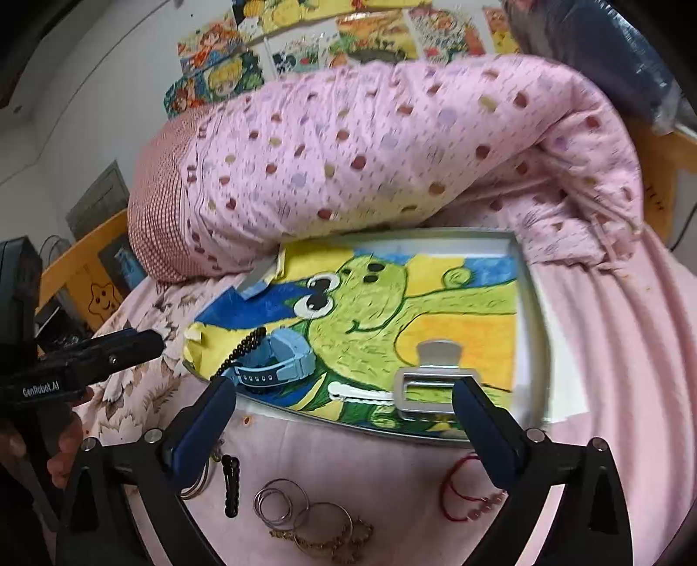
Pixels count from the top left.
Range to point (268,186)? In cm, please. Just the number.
31.7
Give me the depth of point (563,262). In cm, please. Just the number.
24.4
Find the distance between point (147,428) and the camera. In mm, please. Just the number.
229
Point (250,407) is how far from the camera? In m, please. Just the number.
0.236
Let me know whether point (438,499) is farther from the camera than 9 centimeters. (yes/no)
Yes
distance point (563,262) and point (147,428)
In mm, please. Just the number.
542
